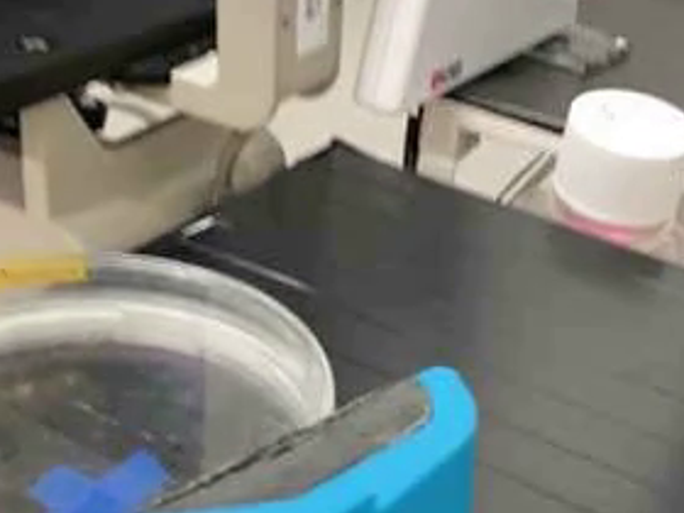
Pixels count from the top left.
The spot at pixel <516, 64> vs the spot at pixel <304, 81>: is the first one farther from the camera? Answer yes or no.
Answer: yes
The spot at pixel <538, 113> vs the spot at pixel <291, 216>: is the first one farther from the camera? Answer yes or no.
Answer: yes
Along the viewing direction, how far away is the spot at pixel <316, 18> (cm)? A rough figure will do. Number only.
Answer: 36
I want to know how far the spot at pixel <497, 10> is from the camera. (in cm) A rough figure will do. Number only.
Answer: 40
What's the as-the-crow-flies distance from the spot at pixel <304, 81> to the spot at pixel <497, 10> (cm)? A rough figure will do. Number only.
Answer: 8
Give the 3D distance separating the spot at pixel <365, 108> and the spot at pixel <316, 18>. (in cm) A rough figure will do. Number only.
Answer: 5
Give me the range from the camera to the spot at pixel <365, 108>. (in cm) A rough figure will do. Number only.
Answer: 40
